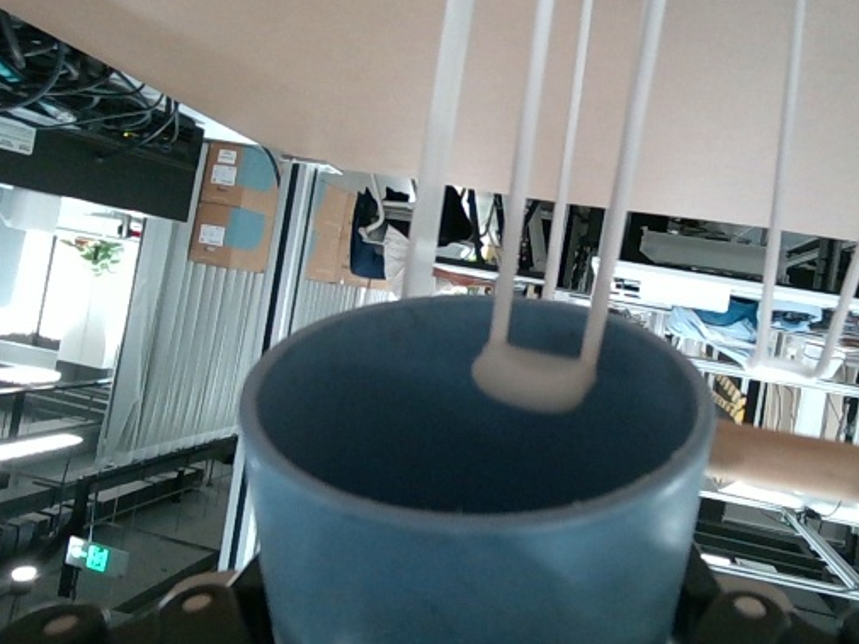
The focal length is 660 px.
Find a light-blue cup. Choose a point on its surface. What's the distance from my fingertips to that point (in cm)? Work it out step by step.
Where the fingertips would meet: pixel (486, 550), depth ≈ 16.4 cm
Light-blue cup: pixel (466, 547), depth ≈ 8.5 cm
Ahead = object depth − fingertip depth = 8.5 − 16.4 = -7.9 cm
Right of the fingertips ≈ 0.3 cm
Down from the fingertips ≈ -3.0 cm
Straight-line distance = √(ahead² + right² + down²) = √((-7.9)² + 0.3² + (-3.0)²) = 8.5 cm
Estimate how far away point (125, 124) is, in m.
0.67
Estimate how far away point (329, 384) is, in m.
0.14
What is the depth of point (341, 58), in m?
0.45
